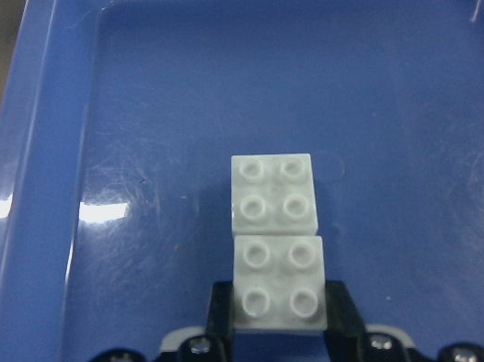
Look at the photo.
How far in front of the end effector tip, along its axis, is the block at [272, 186], in metres?

0.008 meters

up or down in the picture so the gripper points at the block at [272, 186]
A: up B: down

A

How far must I translate sideways so my jaws align with the block at [272, 186], in metres?

left 0.002 meters

